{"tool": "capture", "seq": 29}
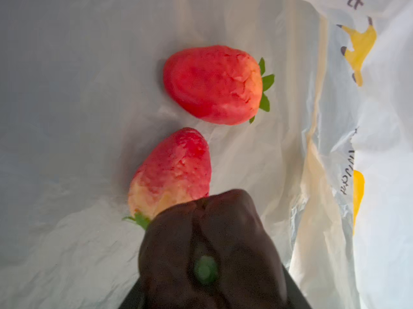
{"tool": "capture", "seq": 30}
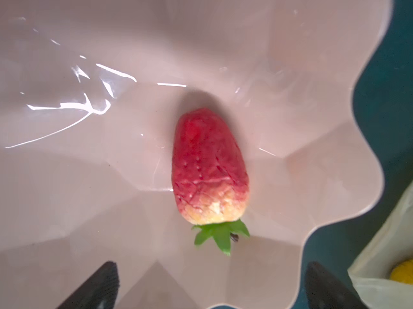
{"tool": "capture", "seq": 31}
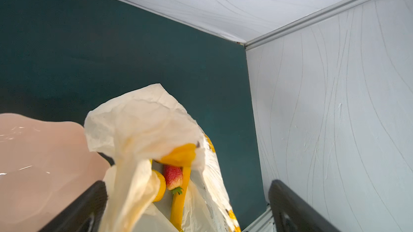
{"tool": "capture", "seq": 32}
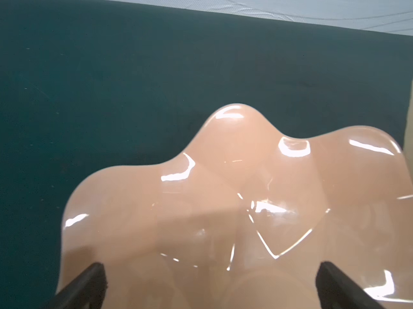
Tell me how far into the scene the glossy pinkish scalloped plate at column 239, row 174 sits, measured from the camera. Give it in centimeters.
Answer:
Around 15.5 cm
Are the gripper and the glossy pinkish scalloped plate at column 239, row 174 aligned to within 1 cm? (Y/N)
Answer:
N
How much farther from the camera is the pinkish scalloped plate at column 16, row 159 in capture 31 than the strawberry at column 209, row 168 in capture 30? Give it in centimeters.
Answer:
14.6 cm
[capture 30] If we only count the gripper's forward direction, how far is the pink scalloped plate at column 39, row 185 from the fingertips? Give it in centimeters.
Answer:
Around 5.4 cm
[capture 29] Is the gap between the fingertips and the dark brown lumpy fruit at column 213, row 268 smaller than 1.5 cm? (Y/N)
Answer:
N
